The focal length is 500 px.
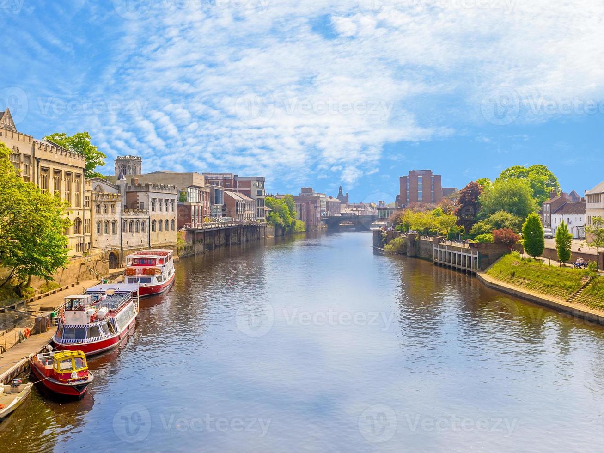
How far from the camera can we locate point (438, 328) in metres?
47.6

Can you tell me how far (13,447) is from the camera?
78.4ft

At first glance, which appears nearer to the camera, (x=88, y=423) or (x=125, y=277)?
(x=88, y=423)

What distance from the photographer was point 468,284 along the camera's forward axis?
74128 millimetres

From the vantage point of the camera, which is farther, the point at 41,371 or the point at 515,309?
the point at 515,309

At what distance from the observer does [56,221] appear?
46308 millimetres

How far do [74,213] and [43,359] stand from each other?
127 ft

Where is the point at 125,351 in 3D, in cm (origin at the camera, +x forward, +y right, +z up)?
(3907, -1385, -984)

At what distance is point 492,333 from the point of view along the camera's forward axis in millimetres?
45714

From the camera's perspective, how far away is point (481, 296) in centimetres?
6347

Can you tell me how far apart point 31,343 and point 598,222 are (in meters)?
60.3

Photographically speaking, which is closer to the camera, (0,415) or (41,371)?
(0,415)

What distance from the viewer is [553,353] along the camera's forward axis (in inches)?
1559

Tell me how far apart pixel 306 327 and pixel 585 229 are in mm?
39054

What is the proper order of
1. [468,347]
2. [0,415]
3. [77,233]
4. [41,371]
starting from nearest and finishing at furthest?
1. [0,415]
2. [41,371]
3. [468,347]
4. [77,233]

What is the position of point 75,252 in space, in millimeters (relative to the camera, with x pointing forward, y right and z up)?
(66812, -30459, -3452)

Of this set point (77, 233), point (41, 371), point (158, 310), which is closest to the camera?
point (41, 371)

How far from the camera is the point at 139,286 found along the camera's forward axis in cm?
6050

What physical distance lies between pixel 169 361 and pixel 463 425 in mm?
20843

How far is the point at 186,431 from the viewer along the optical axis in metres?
26.7

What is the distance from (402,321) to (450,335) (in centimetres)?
631

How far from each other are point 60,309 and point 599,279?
5168 centimetres

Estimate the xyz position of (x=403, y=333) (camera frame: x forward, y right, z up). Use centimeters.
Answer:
(4589, 919, -969)
